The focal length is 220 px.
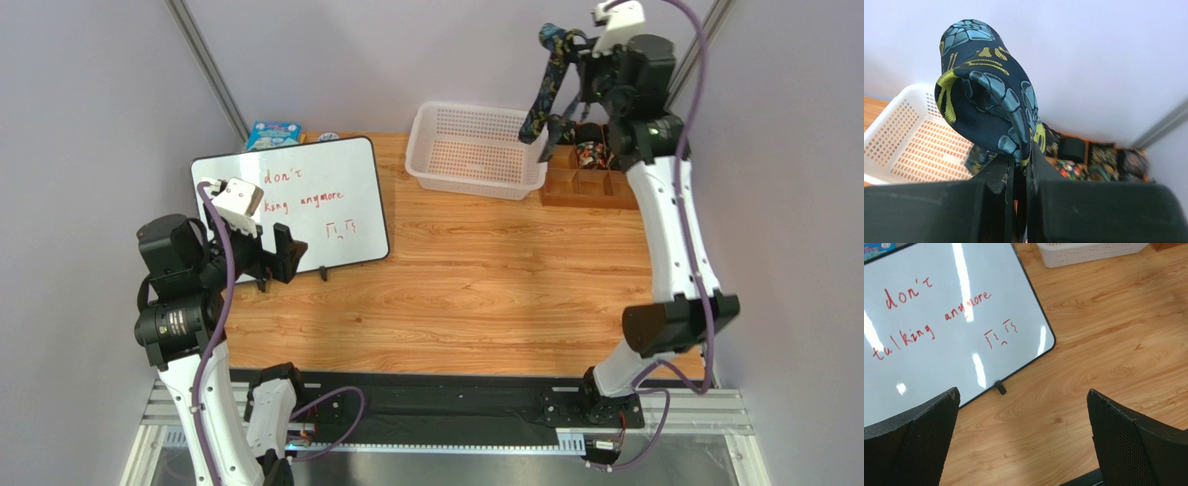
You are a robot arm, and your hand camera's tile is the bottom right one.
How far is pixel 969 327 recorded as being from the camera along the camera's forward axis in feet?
1.39

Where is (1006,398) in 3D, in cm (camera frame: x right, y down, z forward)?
(-4.4, 7.4, 48.2)

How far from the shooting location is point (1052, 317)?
1.801ft

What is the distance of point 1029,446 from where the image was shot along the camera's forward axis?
451mm

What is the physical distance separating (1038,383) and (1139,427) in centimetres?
41.1

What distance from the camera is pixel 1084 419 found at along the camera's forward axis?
0.47 meters

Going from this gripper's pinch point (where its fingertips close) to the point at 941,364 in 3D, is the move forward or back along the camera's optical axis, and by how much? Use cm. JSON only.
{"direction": "forward", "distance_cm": 26.4}

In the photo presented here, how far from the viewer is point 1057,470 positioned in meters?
0.44

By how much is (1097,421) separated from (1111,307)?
1.650 feet

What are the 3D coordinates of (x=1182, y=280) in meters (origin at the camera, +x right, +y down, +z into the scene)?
(0.422, -0.226, 0.592)

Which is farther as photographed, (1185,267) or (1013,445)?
(1185,267)

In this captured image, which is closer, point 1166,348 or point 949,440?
point 949,440

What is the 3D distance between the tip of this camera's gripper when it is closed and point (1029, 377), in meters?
0.35

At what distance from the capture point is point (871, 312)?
1.178 ft

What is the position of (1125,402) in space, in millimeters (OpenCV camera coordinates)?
(219, 83, 485)

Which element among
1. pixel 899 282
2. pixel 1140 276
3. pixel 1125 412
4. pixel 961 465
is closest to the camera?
pixel 1125 412

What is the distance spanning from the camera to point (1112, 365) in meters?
0.51

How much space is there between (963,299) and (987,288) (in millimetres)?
49

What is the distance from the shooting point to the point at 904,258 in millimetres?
367

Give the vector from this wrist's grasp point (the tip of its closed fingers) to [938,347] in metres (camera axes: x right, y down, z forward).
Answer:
(-0.162, -0.052, 0.258)

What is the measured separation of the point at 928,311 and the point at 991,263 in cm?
15.0

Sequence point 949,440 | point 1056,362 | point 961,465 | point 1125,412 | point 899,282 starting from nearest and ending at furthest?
point 1125,412 → point 949,440 → point 899,282 → point 961,465 → point 1056,362

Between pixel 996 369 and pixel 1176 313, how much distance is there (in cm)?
48.1

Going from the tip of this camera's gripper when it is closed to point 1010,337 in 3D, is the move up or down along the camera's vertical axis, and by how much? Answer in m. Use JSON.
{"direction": "up", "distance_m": 0.076}

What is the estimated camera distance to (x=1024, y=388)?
490mm

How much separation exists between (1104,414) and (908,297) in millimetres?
386

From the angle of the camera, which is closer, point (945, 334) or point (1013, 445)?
point (945, 334)
